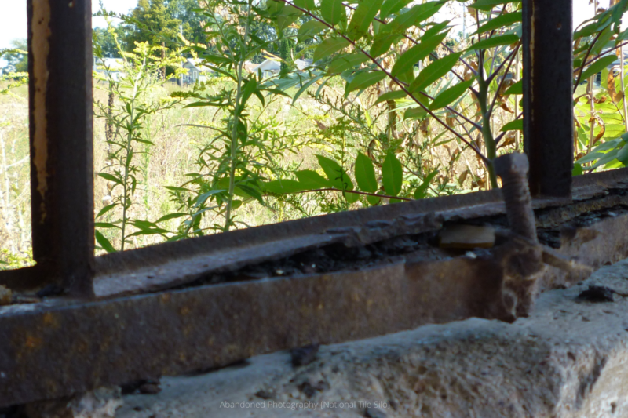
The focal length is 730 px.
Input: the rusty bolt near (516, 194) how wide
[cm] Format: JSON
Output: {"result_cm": 1.6}
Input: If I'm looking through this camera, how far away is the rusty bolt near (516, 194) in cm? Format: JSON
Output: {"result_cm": 46.1}
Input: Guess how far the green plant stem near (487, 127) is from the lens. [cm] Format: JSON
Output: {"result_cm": 81.4}
